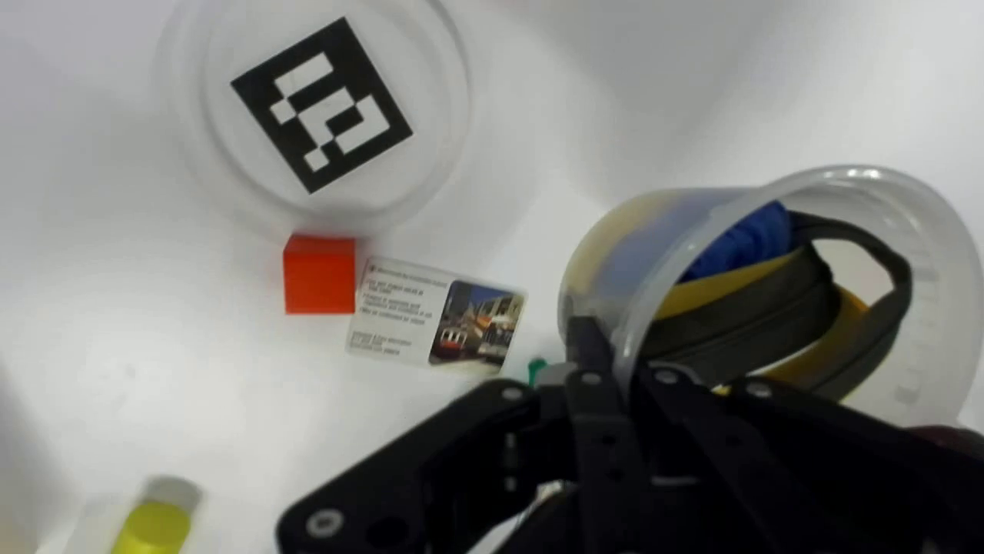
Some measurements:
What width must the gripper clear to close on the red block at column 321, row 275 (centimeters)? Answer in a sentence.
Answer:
A gripper closing on the red block at column 321, row 275 needs an opening of about 3.0 cm.
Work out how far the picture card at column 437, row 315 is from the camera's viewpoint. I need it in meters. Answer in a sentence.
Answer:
From where the picture was taken, the picture card at column 437, row 315 is about 0.293 m away.
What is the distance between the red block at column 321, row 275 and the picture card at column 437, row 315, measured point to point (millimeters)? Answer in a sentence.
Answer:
From the red block at column 321, row 275 to the picture card at column 437, row 315 it is 70 mm.
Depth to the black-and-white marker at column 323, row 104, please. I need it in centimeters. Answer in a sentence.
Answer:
From the lens, the black-and-white marker at column 323, row 104 is about 24.6 cm away.
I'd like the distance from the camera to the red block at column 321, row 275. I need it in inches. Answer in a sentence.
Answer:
The red block at column 321, row 275 sits 9.6 in from the camera.
